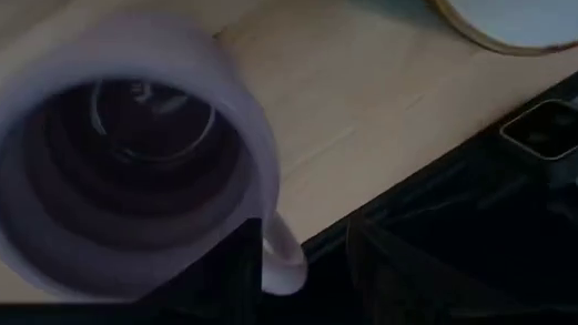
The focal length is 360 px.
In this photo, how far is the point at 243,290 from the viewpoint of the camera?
7.5 centimetres

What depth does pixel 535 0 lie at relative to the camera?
98mm

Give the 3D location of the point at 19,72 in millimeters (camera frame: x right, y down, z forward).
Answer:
(-133, -44, 172)

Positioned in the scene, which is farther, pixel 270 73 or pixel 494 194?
pixel 494 194

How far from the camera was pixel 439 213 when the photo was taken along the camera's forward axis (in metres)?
0.269

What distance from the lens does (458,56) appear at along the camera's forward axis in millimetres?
237

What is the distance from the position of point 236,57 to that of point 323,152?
0.280 feet

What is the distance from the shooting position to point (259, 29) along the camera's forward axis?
195 millimetres

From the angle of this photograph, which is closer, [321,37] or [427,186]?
[321,37]

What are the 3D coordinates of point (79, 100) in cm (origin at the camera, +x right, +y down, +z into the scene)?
(-10.3, -3.1, 17.3)

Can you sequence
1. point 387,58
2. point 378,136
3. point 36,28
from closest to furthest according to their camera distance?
point 36,28
point 387,58
point 378,136

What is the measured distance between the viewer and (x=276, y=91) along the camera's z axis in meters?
0.214

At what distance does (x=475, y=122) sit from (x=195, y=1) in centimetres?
20.8

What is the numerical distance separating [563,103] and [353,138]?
139mm

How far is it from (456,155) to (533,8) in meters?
0.181

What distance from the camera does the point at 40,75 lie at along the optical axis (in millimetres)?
89

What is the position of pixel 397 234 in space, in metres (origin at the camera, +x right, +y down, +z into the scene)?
(0.081, 0.054, 0.270)

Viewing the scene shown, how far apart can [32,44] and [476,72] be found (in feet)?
0.857

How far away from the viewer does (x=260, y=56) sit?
20.2cm

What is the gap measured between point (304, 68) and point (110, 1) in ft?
0.347

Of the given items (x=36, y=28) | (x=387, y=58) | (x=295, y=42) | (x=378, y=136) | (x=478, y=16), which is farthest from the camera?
(x=378, y=136)

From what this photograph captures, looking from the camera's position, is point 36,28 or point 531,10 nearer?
point 531,10

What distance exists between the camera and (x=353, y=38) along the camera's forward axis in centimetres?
21.2
